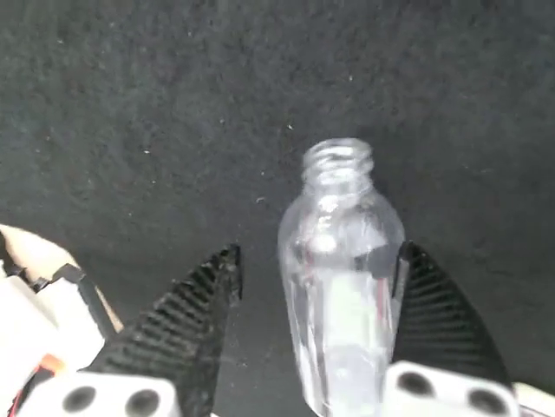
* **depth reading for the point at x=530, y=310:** 15.7 cm.
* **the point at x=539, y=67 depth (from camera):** 11.3 cm.
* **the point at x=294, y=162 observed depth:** 14.7 cm.
